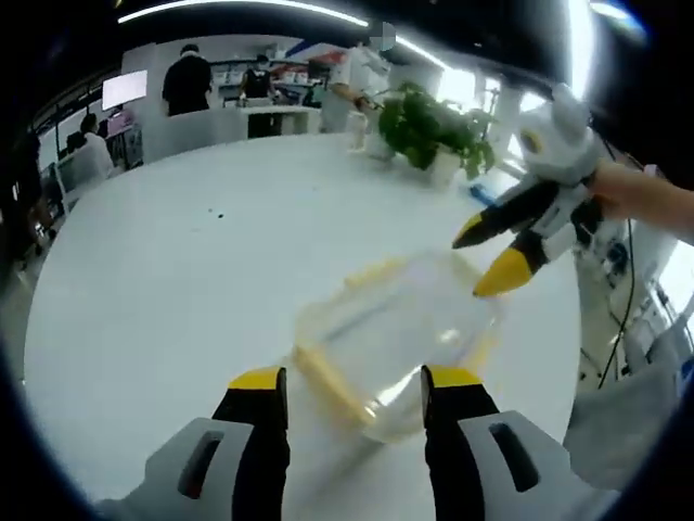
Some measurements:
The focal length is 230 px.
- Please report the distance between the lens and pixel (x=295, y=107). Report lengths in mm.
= 2640
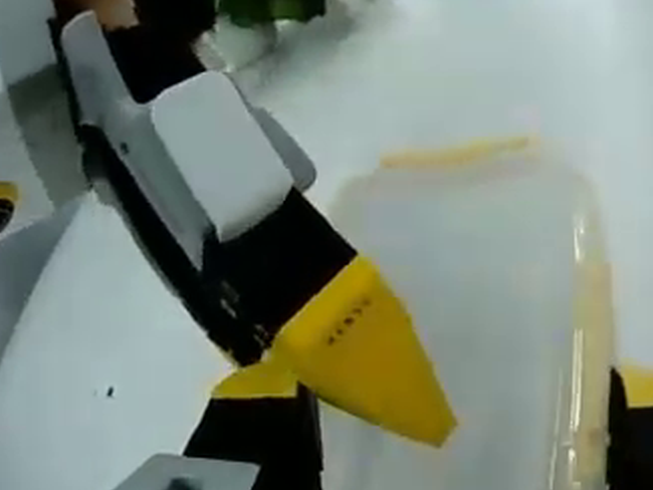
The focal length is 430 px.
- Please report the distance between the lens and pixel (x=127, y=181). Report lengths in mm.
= 130
